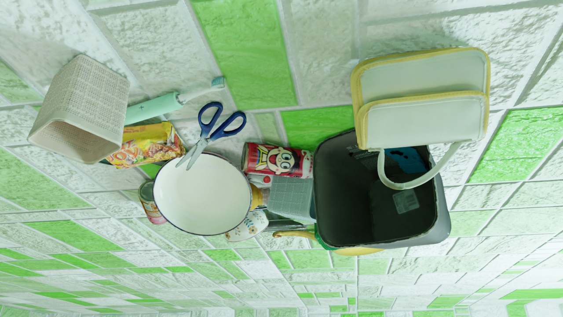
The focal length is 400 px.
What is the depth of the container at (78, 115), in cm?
54.1
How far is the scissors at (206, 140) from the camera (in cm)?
67.7
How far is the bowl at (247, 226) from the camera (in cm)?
96.7
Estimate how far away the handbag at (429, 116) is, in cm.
51.6
